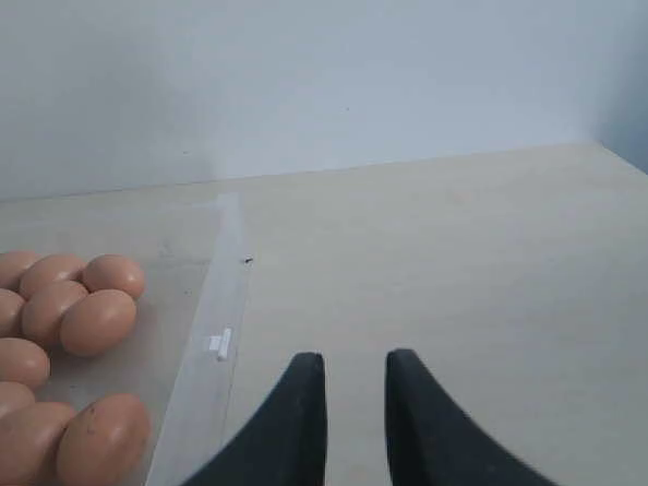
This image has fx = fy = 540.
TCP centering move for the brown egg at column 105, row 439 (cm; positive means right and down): -12.9, 12.7
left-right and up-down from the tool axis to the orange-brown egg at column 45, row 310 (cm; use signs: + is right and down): -22.6, 11.8
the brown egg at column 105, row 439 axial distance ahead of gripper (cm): 13.5
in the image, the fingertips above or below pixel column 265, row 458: above
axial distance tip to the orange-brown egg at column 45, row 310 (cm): 26.6
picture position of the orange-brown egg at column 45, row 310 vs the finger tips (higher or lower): higher
